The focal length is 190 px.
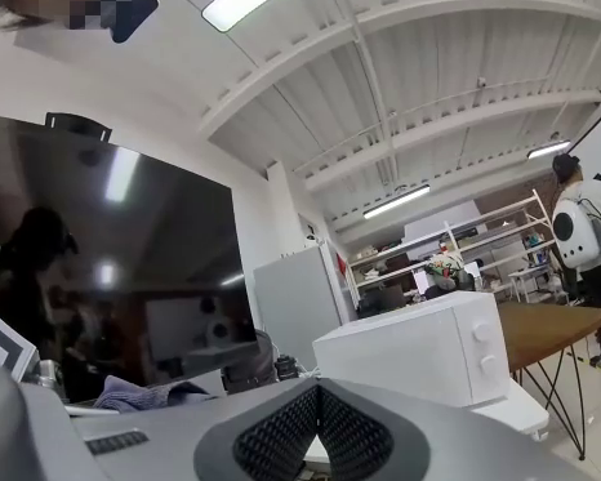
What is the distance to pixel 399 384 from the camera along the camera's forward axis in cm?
33.4

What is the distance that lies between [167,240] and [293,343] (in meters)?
0.91

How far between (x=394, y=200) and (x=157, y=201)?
3.17 metres

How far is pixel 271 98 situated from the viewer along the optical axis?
64.31 inches

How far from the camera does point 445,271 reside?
1.42 m

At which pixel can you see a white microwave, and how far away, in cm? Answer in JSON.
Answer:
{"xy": [421, 346], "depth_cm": 33.8}

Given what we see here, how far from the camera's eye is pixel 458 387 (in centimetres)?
26.6

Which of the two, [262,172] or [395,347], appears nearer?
[395,347]

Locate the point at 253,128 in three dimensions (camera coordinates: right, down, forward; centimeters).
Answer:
(-47.8, -113.4, 187.7)

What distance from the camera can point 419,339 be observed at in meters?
0.34

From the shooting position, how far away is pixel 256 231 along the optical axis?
67.38 inches

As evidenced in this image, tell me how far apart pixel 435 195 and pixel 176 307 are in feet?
14.95

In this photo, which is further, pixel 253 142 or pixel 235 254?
pixel 253 142

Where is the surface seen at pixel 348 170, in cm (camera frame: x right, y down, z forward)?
(62.4, -93.8, 252.2)

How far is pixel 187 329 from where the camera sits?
1.502 feet

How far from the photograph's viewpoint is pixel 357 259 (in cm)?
358.6

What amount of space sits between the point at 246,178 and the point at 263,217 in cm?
44.0
